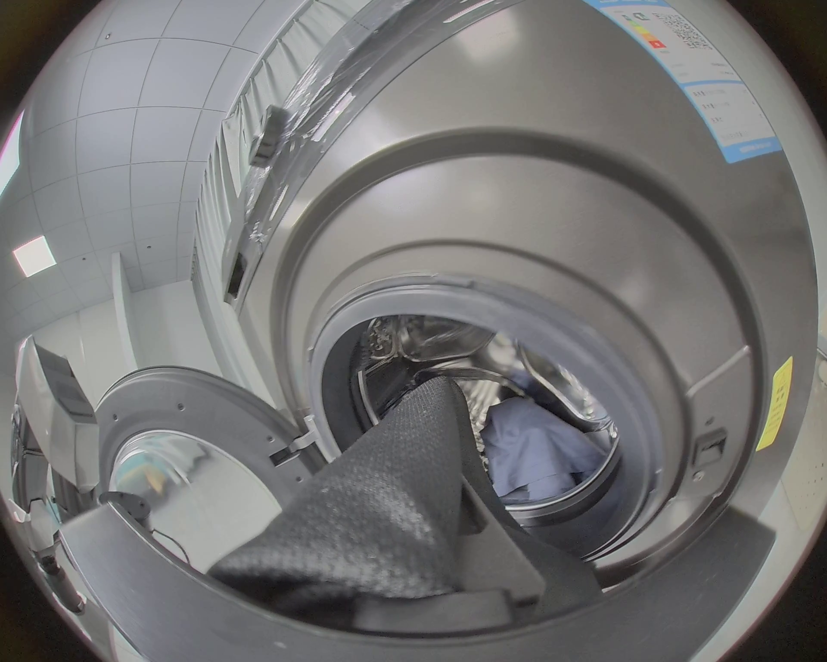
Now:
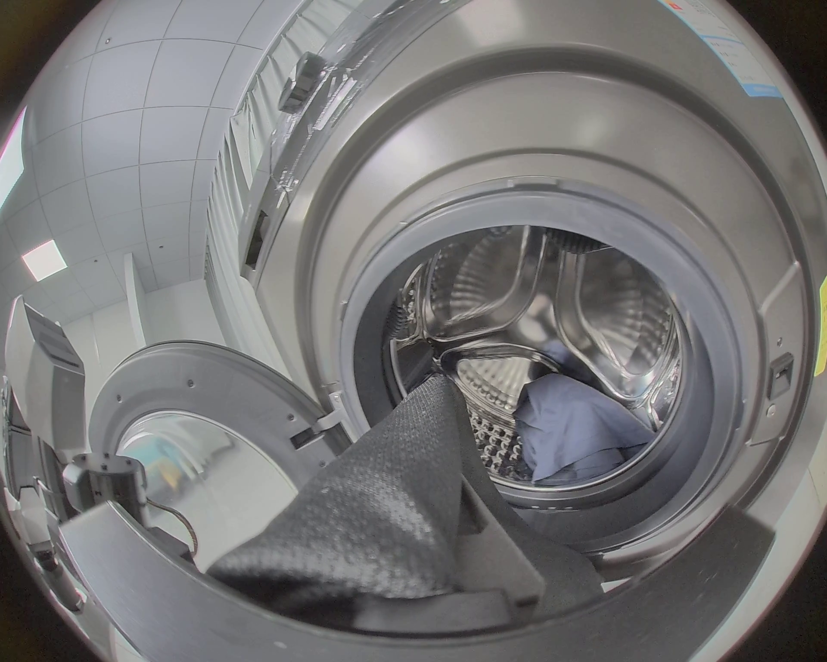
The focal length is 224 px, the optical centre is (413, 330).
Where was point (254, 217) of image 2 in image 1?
[233, 254]
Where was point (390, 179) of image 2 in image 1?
[349, 245]
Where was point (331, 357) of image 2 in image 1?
[305, 386]
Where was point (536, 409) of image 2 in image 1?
[498, 431]
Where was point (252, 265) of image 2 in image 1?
[234, 294]
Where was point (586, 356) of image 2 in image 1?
[550, 382]
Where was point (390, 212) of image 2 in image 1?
[346, 277]
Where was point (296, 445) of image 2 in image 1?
[275, 462]
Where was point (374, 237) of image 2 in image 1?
[334, 296]
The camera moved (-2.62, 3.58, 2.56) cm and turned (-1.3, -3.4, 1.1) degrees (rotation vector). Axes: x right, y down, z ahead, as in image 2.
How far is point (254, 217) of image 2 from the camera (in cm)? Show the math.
Same point in image 1: (233, 254)
Lens distortion: too large to triangulate
Depth ~ 21.2 cm
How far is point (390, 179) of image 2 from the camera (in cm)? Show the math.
Same point in image 1: (349, 245)
Lens distortion: too large to triangulate
Depth ~ 12.7 cm
